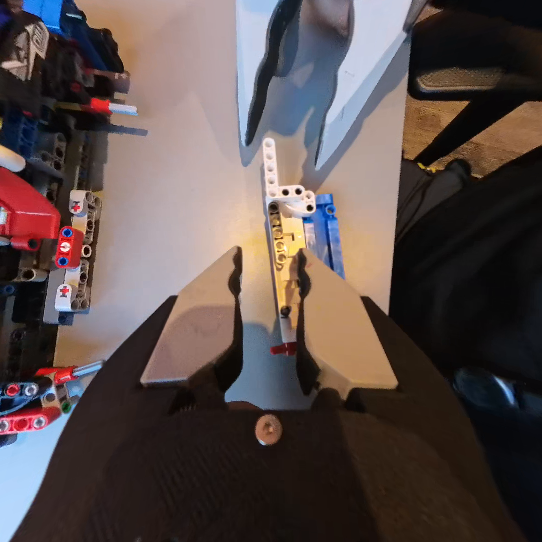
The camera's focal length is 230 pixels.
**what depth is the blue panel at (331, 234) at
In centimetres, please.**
Approx. 15.4 cm

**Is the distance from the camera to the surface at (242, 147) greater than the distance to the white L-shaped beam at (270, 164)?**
Yep

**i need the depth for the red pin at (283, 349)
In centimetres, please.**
Approx. 14.5 cm

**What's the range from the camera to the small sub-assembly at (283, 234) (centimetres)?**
Approx. 15.4 cm

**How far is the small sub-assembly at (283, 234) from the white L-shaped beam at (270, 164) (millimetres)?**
Approx. 44 mm

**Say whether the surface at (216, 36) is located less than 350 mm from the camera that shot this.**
Yep

